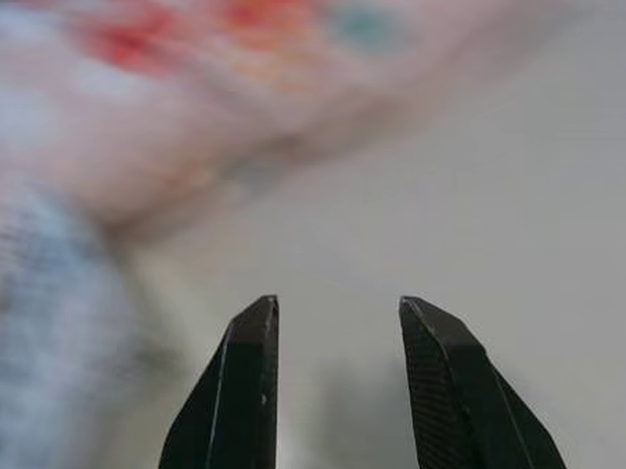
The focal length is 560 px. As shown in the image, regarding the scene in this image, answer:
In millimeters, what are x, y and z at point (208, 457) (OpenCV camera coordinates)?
(-13, 28, 70)

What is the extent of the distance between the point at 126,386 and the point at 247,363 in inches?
7.07

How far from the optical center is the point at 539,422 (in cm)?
7.7

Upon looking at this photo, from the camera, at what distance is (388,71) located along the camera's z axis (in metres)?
0.376

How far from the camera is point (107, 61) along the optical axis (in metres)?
0.319

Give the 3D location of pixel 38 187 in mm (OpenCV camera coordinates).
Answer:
(-151, -26, 307)

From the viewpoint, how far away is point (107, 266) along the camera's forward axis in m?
0.309

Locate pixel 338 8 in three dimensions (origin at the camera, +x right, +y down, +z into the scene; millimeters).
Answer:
(16, -140, 355)

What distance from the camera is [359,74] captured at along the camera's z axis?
368mm

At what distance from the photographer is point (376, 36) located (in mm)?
365

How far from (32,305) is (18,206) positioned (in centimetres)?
5.5

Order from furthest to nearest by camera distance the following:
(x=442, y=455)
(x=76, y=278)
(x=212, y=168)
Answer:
(x=212, y=168) → (x=76, y=278) → (x=442, y=455)

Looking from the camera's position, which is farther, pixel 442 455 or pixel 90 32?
pixel 90 32

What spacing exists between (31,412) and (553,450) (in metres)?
0.238

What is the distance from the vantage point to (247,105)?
0.347 meters

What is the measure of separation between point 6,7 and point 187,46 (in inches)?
4.75

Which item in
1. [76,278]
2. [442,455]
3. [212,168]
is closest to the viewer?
[442,455]

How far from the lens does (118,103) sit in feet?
1.050

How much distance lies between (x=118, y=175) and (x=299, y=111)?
0.389 feet

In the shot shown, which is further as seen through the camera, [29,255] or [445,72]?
[445,72]

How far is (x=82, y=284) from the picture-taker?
289 millimetres

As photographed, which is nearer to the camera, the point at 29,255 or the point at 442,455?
the point at 442,455

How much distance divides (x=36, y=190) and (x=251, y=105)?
0.436 ft
